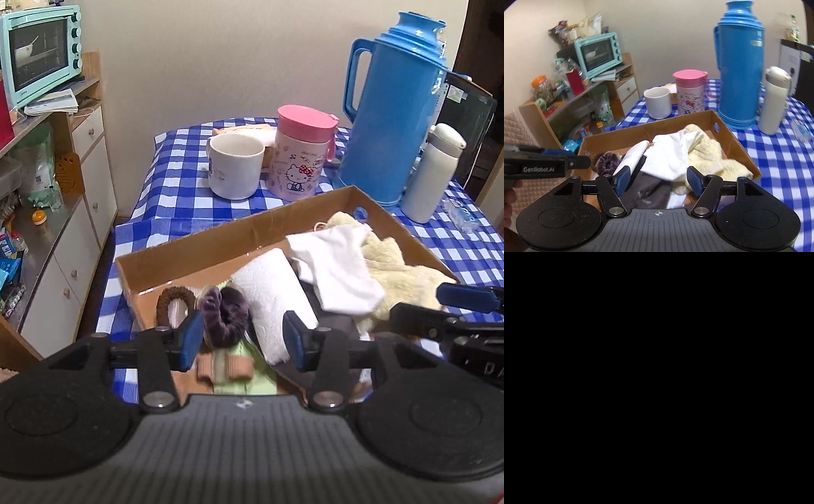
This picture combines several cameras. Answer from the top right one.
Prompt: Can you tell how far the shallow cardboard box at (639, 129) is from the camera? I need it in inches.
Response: 14 in

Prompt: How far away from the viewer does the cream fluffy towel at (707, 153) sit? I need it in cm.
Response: 25 cm

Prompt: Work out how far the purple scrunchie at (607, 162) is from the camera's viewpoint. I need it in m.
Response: 0.28 m

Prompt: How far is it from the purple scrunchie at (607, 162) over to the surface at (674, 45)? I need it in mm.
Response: 1008 mm

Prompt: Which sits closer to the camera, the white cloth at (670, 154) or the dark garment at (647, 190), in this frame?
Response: the dark garment

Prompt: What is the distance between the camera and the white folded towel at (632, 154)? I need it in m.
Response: 0.27 m

